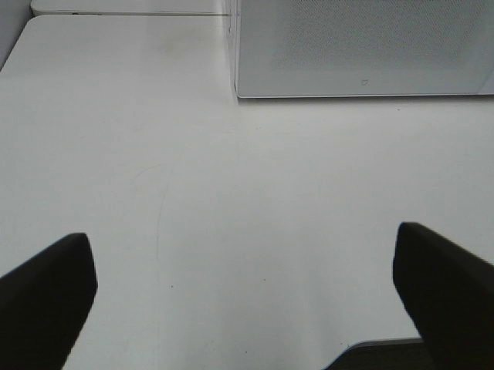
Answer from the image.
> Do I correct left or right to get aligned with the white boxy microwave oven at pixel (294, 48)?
Right
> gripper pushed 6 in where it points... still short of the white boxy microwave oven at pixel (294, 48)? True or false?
True
